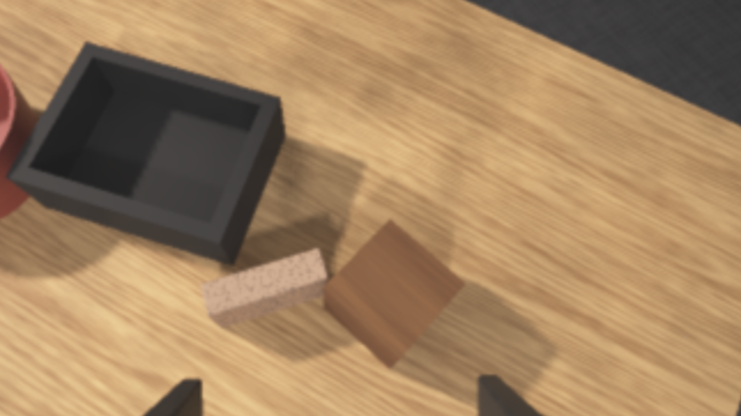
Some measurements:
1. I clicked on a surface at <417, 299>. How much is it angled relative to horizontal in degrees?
0
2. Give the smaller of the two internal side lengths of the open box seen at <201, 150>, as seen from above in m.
0.069
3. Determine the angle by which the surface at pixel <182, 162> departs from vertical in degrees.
90
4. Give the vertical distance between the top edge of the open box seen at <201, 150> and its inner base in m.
0.032
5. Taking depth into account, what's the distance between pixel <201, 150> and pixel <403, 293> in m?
0.144
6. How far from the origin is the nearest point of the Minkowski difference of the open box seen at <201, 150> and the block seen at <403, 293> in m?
0.053
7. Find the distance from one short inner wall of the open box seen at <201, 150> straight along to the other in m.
0.095
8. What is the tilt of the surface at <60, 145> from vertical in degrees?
0
